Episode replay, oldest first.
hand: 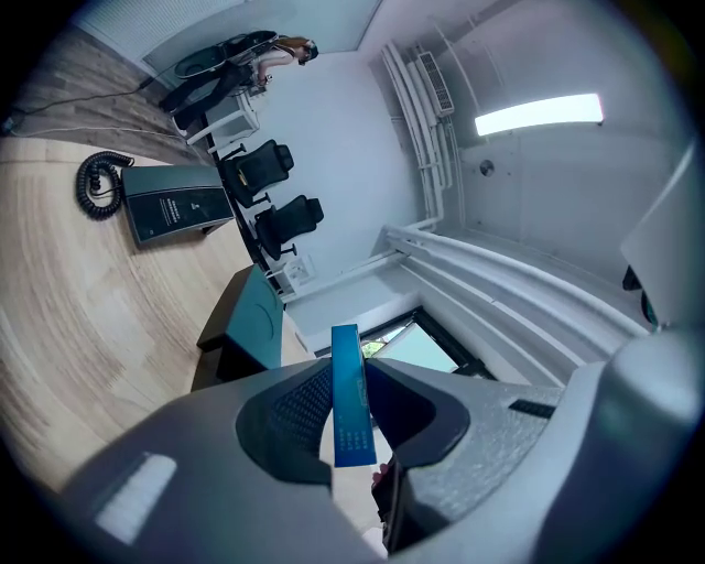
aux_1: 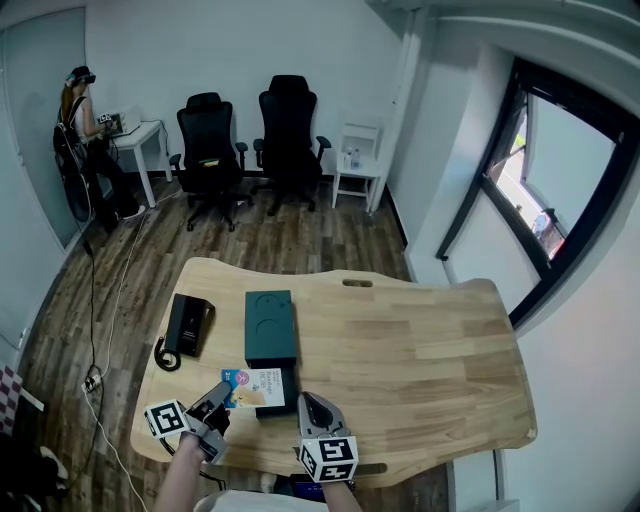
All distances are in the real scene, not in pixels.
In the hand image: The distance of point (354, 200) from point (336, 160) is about 0.64 meters.
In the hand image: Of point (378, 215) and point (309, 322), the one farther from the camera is point (378, 215).
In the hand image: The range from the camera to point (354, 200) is 2.32 meters.
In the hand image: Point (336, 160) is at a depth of 2.02 meters.
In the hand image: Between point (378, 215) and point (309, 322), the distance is 1.88 meters.
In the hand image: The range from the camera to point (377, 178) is 2.26 meters.
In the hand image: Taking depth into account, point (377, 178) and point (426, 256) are 1.41 meters apart.
